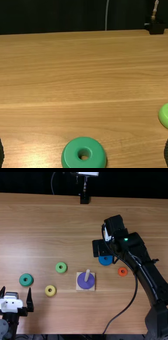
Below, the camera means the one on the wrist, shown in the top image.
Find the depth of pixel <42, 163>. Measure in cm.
It's 22.2 centimetres away.

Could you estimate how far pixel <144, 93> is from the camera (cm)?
Depth: 33.2 centimetres.

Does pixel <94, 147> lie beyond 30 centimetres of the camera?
No.

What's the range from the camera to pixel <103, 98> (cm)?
Somewhere near 32.3 centimetres.

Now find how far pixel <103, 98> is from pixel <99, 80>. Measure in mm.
Roughly 57 millimetres in a straight line.

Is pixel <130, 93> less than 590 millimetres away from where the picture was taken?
Yes.

